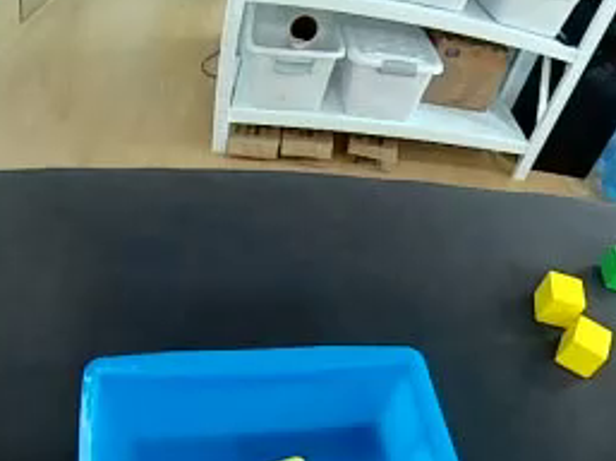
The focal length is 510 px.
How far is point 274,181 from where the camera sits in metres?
0.436

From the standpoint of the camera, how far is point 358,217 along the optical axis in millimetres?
418

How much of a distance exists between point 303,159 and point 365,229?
1303 millimetres

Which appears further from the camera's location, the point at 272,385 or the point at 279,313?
the point at 279,313

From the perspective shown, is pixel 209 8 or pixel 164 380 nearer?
pixel 164 380

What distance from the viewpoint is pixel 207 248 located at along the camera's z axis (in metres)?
0.374

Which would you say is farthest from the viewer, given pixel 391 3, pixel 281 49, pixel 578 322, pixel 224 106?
pixel 224 106

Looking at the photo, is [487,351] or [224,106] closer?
[487,351]

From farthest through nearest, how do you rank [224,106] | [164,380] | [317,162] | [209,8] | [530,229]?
[209,8], [317,162], [224,106], [530,229], [164,380]

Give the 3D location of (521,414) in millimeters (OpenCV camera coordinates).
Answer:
(138, 124, 300)

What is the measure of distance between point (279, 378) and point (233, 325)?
3.89 inches

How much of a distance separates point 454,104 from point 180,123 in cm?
98.7

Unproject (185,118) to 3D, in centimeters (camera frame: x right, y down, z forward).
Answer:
(-46.2, -39.6, 177.6)

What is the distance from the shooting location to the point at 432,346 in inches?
13.16

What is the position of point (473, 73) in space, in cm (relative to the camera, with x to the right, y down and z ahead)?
(54.9, -56.6, 166.0)

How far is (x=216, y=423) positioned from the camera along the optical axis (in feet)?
0.852

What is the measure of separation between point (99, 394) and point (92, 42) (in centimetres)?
235.7

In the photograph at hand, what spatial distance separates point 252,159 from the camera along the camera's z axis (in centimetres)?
166.0

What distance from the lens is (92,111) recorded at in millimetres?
1756

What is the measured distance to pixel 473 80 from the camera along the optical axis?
168.1 cm

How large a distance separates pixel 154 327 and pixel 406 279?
0.189m

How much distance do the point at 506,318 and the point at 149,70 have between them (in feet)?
6.484

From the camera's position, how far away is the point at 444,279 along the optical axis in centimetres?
38.2
